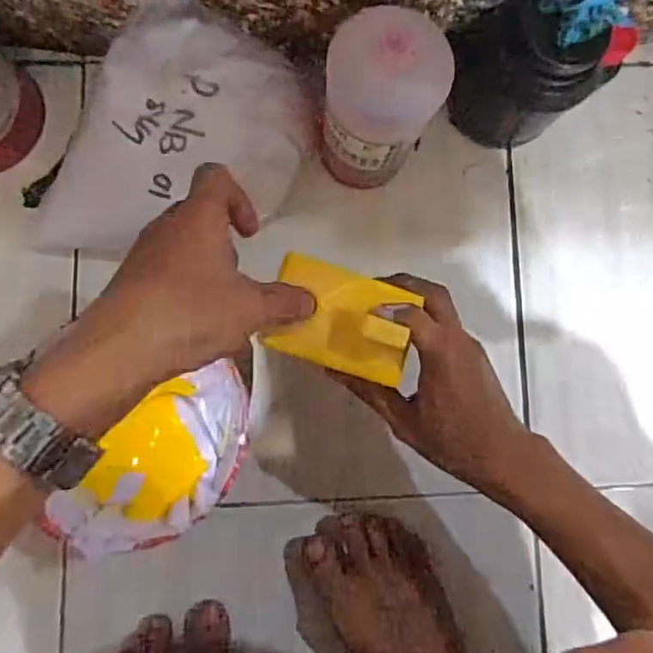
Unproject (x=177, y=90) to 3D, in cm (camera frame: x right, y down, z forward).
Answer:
(-11.4, -18.4, 46.5)

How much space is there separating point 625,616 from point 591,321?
0.26 m

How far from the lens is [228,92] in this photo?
0.47 meters

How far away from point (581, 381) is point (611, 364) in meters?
0.03

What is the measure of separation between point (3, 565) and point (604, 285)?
570 mm

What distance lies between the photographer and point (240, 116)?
0.47 m

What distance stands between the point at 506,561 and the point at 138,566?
1.038 feet

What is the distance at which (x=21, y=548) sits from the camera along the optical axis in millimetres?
574

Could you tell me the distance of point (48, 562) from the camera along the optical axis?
0.58m

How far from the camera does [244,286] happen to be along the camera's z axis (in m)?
0.30

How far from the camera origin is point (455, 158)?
57.9cm

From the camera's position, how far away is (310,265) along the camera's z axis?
394 millimetres

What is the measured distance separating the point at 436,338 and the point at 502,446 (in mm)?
92

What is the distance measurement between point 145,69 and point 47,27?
0.409 ft

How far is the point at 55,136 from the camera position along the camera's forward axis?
58.5 cm

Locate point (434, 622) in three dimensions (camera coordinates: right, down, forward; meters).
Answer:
(0.088, 0.226, 0.548)

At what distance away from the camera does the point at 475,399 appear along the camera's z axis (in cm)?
40.9

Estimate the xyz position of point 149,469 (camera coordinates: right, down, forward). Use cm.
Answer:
(-13.2, 10.2, 51.1)
